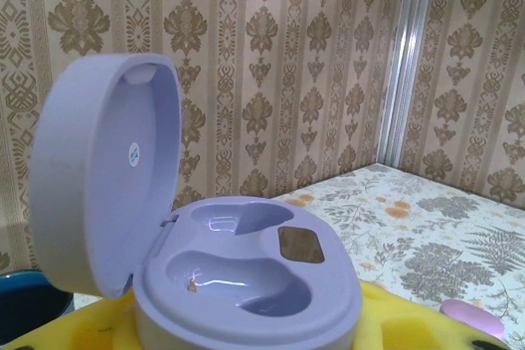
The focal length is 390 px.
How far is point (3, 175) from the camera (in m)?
0.432
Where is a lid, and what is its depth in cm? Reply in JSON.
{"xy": [104, 162], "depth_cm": 7.0}
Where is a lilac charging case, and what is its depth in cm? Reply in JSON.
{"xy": [244, 282], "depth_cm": 7.2}
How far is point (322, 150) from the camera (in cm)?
80.9
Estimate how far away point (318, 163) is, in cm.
81.3
